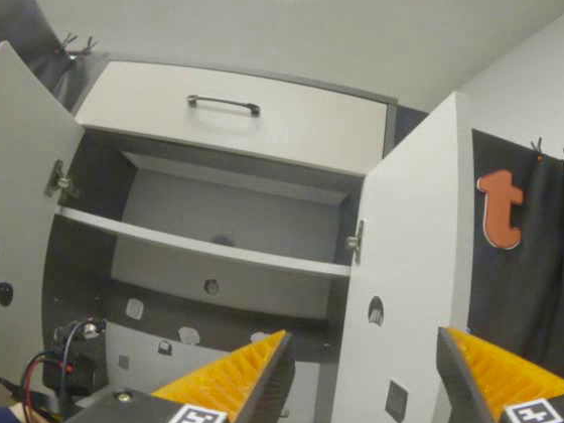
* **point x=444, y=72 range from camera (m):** 1.966
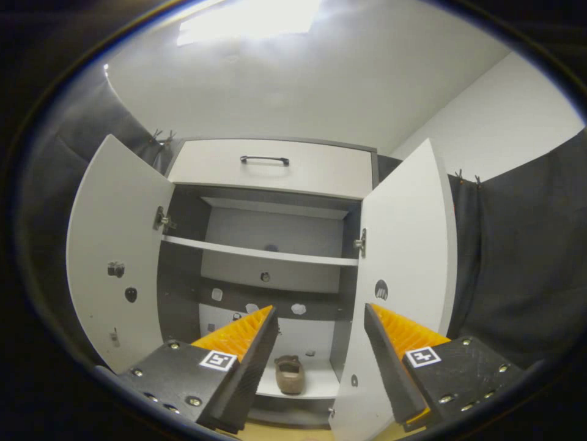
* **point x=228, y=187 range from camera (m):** 0.427
